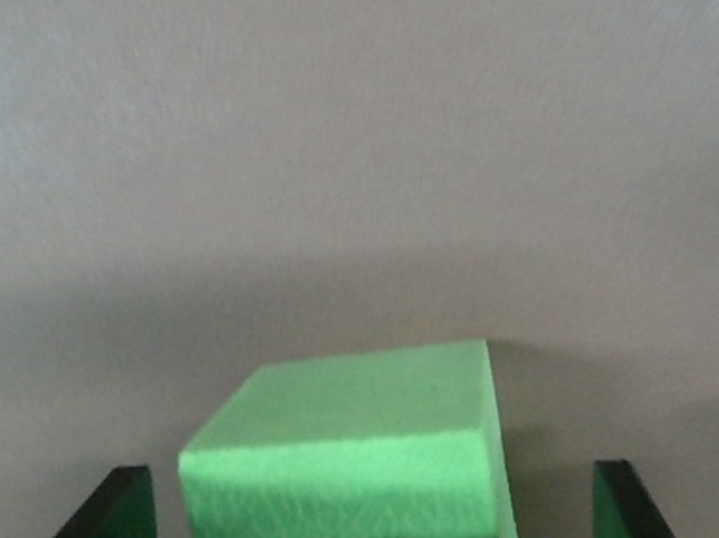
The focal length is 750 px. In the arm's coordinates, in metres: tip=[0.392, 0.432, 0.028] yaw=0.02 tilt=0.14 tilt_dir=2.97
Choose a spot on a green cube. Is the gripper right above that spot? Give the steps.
Green cube: at (353, 510)
Spot straight below the gripper: (375, 475)
Error right in the picture ≈ 0.003 m
Error up in the picture ≈ 0.011 m (measured in the arm's xy plane; from this camera angle, the point appears below the landing spot)
Picture right, in the arm's axes = (cos(yaw), sin(yaw)) = (cos(0.02), sin(0.02)) = (1.000, 0.020)
Picture up, in the arm's axes = (-sin(yaw), cos(yaw)) = (-0.020, 1.000)
Move = error right × picture right + error up × picture up = 0.003 × (1.000, 0.020) + 0.011 × (-0.020, 1.000) = (0.003, 0.011) m
Target = tip + move = (0.392, 0.432) + (0.003, 0.011) = (0.395, 0.443) m
Distance to move = √(0.003² + 0.011²) = 0.011 m
Lined up (within 0.02 m)? 0.011 < 0.02, so yes
